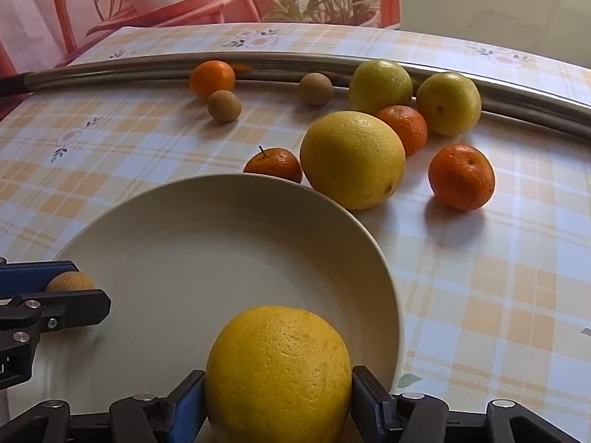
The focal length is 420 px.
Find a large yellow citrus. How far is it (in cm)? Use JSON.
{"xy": [278, 386], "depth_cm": 11.1}
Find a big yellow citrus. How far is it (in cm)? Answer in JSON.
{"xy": [352, 160], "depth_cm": 20.3}
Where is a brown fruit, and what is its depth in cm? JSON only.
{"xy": [70, 282], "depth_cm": 19.7}
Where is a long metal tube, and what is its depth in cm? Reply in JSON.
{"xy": [548, 100], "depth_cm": 24.1}
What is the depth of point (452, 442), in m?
0.084
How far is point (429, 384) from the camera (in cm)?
17.3
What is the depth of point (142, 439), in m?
0.075
